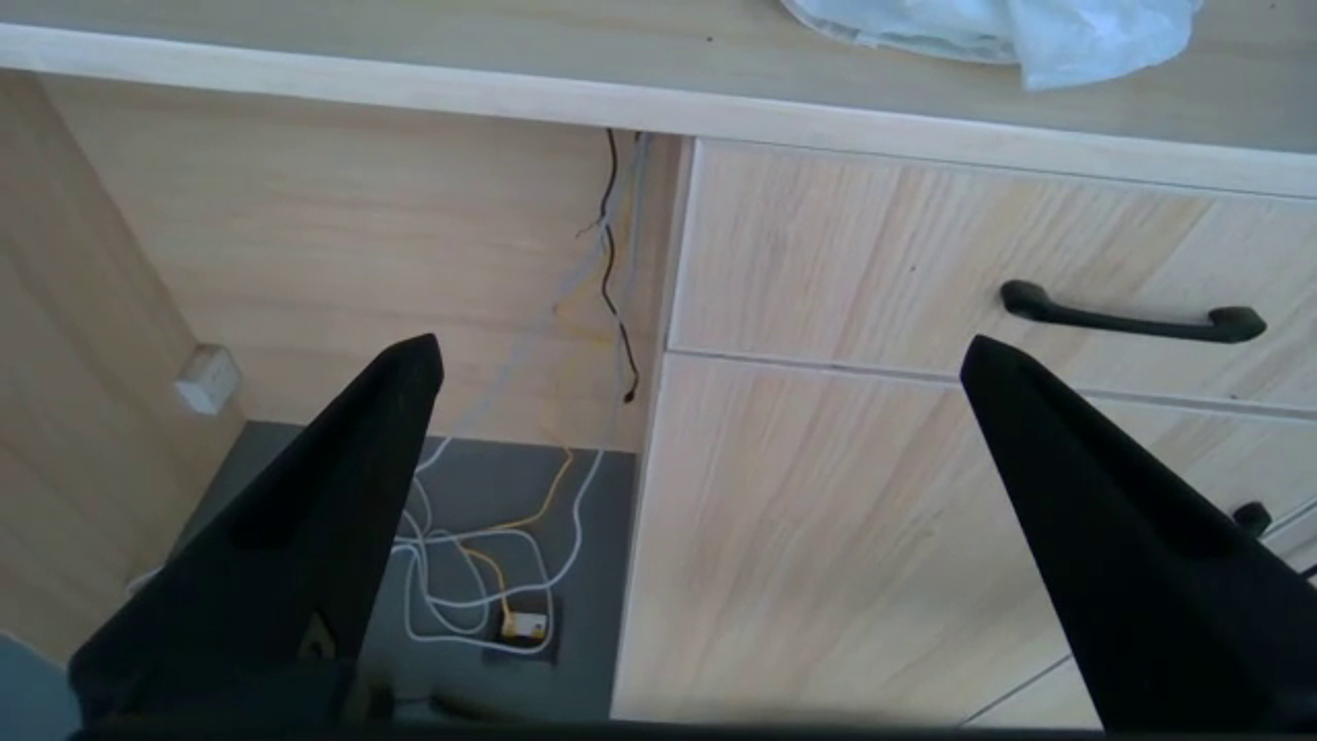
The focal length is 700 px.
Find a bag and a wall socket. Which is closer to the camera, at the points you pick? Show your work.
Bag: at (1077, 42), depth ≈ 23.6 cm
Wall socket: at (208, 381), depth ≈ 110.0 cm
Comparison: 23.6 < 110.0
Closer: bag
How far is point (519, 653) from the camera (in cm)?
108.3
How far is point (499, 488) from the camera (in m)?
1.236
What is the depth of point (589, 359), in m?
1.114
